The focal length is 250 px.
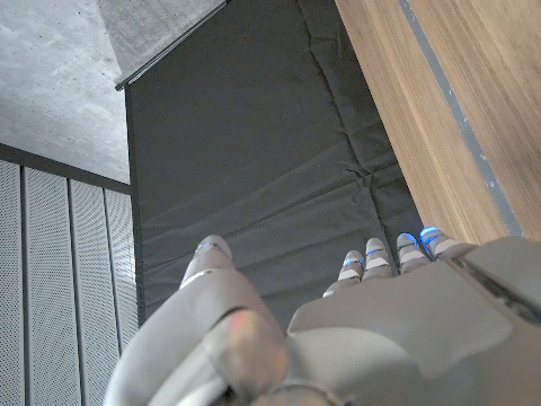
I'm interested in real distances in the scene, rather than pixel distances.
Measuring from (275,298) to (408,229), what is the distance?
365 millimetres

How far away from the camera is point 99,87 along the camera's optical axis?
120.1cm

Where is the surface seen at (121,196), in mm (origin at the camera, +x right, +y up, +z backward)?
(-997, 32, -1873)

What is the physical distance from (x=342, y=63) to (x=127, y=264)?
1.677 m

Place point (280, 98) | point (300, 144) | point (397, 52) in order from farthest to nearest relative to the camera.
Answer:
point (280, 98) > point (300, 144) > point (397, 52)

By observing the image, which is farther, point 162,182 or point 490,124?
point 162,182

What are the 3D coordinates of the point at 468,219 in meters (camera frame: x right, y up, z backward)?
(0.217, -0.016, -0.246)

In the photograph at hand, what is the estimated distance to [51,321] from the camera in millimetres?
1290

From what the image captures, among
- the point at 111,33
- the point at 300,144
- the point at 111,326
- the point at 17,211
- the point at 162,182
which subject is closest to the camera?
the point at 300,144

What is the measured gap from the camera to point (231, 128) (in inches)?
32.18

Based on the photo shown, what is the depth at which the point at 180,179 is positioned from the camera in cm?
88.1

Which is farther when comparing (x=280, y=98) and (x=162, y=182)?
(x=162, y=182)

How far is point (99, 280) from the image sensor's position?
1549 millimetres

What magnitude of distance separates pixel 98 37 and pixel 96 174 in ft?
3.187

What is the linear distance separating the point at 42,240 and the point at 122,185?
23.61 inches

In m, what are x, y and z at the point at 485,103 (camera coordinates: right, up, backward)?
(0.164, 0.070, -0.172)

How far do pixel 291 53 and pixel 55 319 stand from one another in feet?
4.940

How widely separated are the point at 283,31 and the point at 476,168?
0.746 meters

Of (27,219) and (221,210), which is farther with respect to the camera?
(27,219)

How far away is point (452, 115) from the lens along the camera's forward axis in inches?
8.75

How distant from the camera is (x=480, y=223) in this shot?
0.224 m

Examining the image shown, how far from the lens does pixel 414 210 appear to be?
511mm

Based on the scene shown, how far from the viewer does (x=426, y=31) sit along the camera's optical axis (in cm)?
22.9
